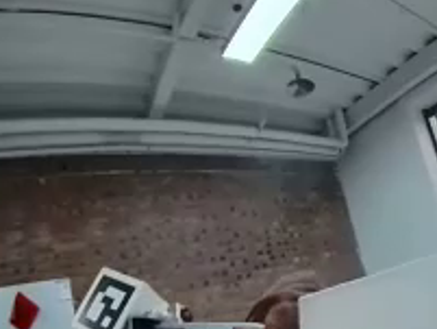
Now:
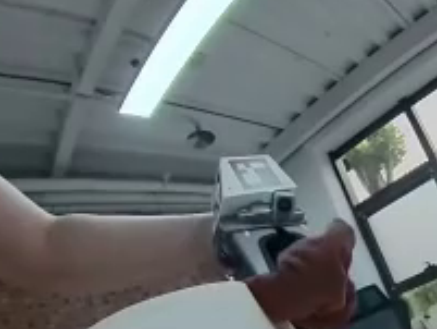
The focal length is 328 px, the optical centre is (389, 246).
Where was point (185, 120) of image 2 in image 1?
[286, 68]
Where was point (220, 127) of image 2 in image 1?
[319, 76]
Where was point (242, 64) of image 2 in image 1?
[344, 14]
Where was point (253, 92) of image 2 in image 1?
[352, 43]
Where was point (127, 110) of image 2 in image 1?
[229, 55]
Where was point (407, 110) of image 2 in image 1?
out of view
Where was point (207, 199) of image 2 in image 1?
[300, 147]
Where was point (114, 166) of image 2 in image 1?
[209, 111]
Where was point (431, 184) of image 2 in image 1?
out of view
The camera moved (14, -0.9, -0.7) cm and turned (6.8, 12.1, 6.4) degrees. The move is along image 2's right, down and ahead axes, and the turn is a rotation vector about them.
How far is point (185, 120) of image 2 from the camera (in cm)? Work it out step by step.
Same point in image 1: (286, 68)
Lens distortion: too large to triangulate
Depth by eye ≈ 230.5 cm
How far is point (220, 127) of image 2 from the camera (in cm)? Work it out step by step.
Same point in image 1: (319, 76)
Lens distortion: too large to triangulate
Depth by eye ≈ 259.1 cm
